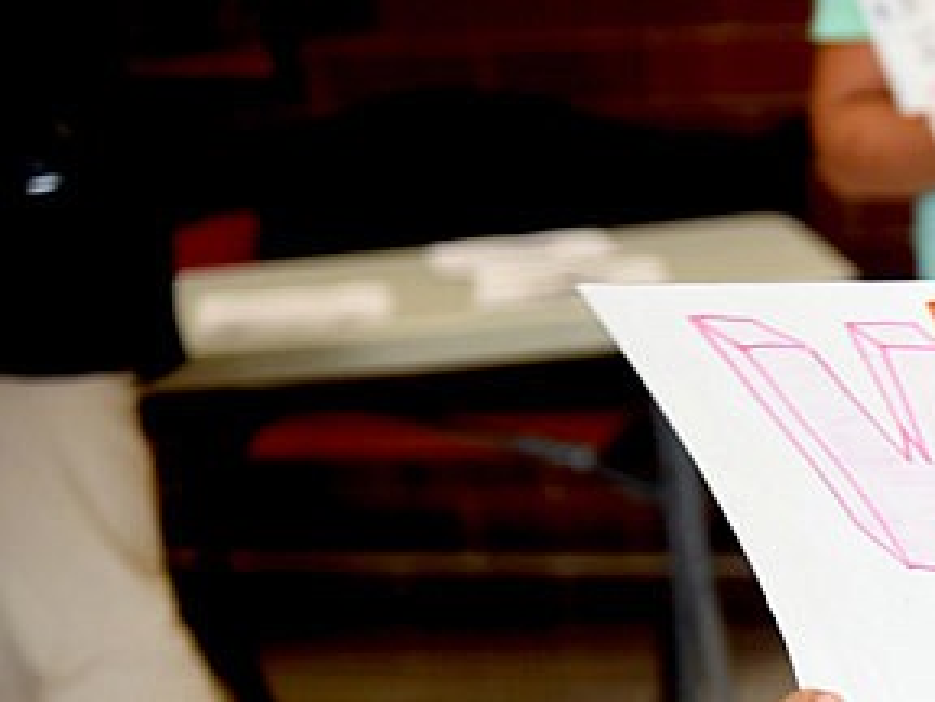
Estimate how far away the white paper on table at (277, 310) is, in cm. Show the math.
Edges: (184, 316), (395, 310)
Real size ≈ 22.9 cm
Size in pixels = √((395 - 184)² + (316 - 310)²) = 211 px
Focal length ≈ 6840 px
Distance = focal length · real size / size in pixels = 6840 · 22.9 / 211 = 742.4 cm
